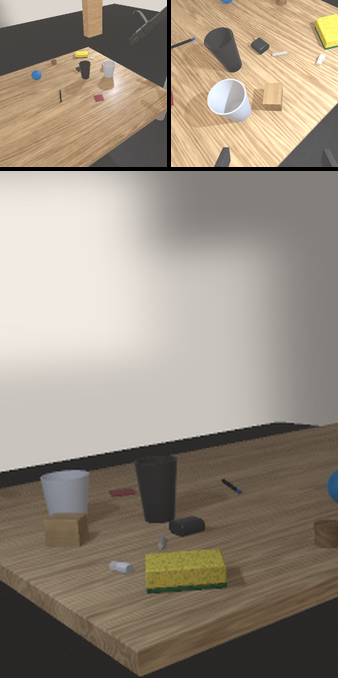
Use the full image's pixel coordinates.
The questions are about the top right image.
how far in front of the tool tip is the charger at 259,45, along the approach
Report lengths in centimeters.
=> 36.0
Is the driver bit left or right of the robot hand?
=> right
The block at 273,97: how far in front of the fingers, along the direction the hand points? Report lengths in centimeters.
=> 20.4
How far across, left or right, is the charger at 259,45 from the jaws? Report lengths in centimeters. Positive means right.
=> -4.2
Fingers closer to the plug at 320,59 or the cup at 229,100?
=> cup
